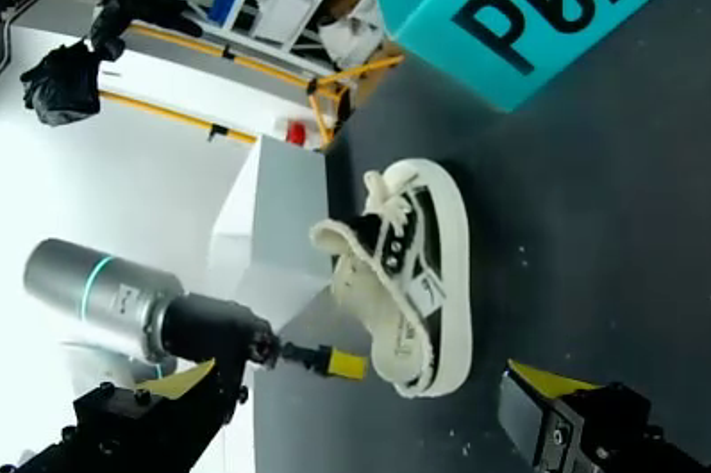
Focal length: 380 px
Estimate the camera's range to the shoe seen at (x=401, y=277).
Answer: 33.9cm.
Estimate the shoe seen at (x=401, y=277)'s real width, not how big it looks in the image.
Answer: 13.4cm.
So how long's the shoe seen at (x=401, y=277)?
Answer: 23.8cm.
